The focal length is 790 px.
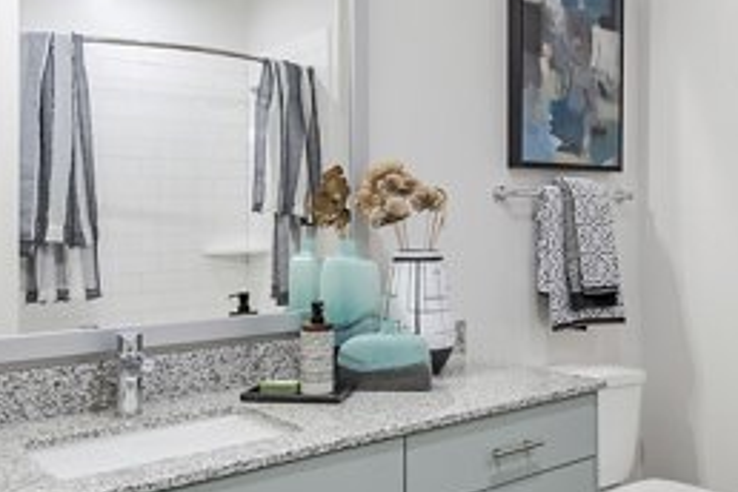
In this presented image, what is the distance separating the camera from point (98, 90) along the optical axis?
175 cm

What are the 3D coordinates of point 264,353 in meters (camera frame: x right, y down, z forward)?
(-0.25, 0.26, 1.96)

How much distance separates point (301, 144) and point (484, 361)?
33.4 inches

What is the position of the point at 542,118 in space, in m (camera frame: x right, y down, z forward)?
(0.57, -0.42, 2.52)

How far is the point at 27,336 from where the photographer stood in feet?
5.40

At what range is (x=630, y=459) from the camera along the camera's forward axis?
97.6 inches

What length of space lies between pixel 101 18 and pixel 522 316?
1515mm

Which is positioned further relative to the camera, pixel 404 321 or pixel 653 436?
pixel 653 436

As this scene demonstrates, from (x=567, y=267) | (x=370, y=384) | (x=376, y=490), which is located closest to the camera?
(x=376, y=490)

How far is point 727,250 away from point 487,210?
2.93 ft

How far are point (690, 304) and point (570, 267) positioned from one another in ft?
1.83

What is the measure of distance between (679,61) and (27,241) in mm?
2218

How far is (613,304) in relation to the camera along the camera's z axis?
2.59m

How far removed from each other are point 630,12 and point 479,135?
3.02 ft

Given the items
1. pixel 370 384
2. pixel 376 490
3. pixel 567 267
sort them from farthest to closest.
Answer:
pixel 567 267, pixel 370 384, pixel 376 490

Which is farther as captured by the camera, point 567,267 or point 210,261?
point 567,267

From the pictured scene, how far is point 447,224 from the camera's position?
2.33m

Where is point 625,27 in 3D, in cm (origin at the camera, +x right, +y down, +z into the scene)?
(94, -80, 277)

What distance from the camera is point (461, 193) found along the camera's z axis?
2358mm

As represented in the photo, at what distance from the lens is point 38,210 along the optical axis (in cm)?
168

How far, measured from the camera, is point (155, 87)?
1.82m

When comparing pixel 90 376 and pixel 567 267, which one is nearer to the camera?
pixel 90 376

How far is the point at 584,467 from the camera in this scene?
1.90m
